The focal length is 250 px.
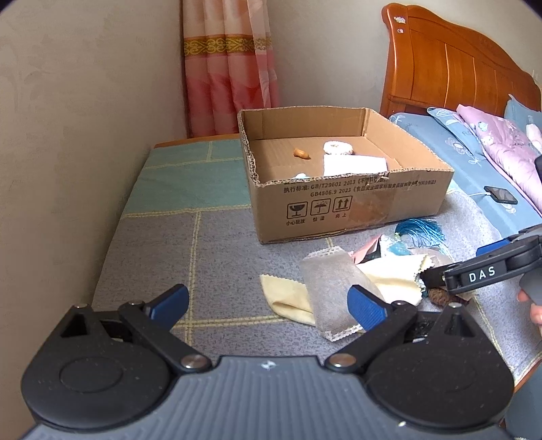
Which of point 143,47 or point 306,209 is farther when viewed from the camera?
point 143,47

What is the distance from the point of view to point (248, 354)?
0.186m

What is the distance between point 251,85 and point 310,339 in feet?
2.694

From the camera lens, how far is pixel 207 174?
0.376 meters

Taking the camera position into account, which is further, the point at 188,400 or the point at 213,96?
the point at 213,96

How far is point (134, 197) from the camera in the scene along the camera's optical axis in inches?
13.28

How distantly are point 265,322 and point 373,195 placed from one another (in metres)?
0.168

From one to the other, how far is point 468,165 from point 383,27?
2.785ft

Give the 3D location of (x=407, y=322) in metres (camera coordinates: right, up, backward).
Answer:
(0.050, -0.034, -0.076)

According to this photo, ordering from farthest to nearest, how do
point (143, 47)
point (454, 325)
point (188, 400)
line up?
1. point (143, 47)
2. point (454, 325)
3. point (188, 400)

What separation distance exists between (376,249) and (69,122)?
0.364 meters

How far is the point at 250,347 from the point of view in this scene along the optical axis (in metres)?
0.191

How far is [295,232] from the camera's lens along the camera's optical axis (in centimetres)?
26.6

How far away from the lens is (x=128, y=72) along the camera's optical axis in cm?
32.3

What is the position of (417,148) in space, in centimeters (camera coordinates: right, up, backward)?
(22.2, 11.7, -31.5)

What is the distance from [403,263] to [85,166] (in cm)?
35.9

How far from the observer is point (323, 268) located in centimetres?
22.3

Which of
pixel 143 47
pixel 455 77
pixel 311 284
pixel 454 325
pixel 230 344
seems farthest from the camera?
pixel 455 77

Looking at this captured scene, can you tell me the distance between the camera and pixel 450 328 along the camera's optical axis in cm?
7.1

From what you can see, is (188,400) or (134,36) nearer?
(188,400)

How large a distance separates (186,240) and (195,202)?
6.8cm

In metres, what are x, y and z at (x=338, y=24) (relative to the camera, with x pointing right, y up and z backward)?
(0.348, 1.000, -0.906)

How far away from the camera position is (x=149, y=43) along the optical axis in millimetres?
388
